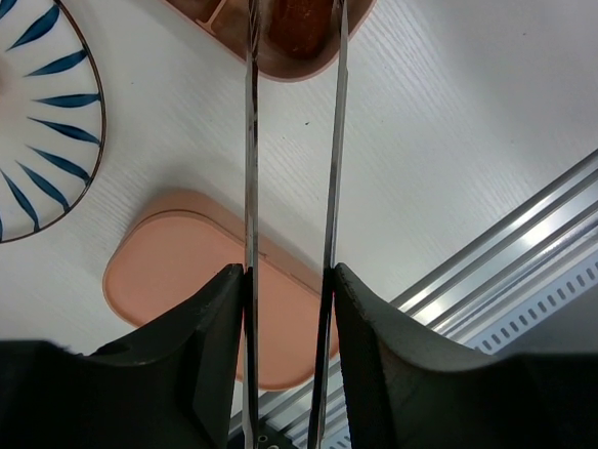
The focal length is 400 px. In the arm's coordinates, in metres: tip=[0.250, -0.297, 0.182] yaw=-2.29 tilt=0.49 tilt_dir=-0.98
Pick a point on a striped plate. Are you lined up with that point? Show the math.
Striped plate: at (25, 157)
Spot straight below the gripper: (259, 162)
Gap right in the image ≈ -0.162 m
Gap up in the image ≈ 0.014 m
Image right, in the arm's axes = (cos(yaw), sin(yaw)) = (cos(-2.29), sin(-2.29)) = (-0.659, -0.752)
Image up, in the arm's axes = (-sin(yaw), cos(yaw)) = (0.752, -0.659)
Move = gap right · image right + gap up · image up = -0.162 · (-0.659, -0.752) + 0.014 · (0.752, -0.659) = (0.117, 0.113) m
New position = tip + move = (0.250, -0.297) + (0.117, 0.113) = (0.367, -0.184) m
Distance to move = √(0.117² + 0.113²) = 0.163 m
Lined up (within 0.02 m)? 0.163 ≥ 0.02, so no
